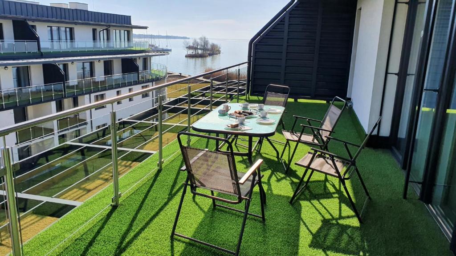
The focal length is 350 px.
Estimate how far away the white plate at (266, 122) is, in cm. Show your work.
Endpoints: (256, 121), (274, 122)
True size ≈ 19.9 cm
Apparent size = √((274 − 256)² + (122 − 121)²) = 18 px
Distance from the camera = focal length × true size / apparent size = 350 × 19.9 / 18 = 386.9 cm
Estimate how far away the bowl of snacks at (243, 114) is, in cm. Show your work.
Endpoints: (228, 113), (256, 114)
True size ≈ 33.1 cm
Apparent size = √((256 − 228)² + (114 − 113)²) = 28 px
Distance from the camera = focal length × true size / apparent size = 350 × 33.1 / 28 = 413.8 cm
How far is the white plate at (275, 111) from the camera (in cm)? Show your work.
Endpoints: (267, 111), (282, 111)
True size ≈ 18.5 cm
Apparent size = 282 − 267 = 15 px
Distance from the camera = focal length × true size / apparent size = 350 × 18.5 / 15 = 431.7 cm
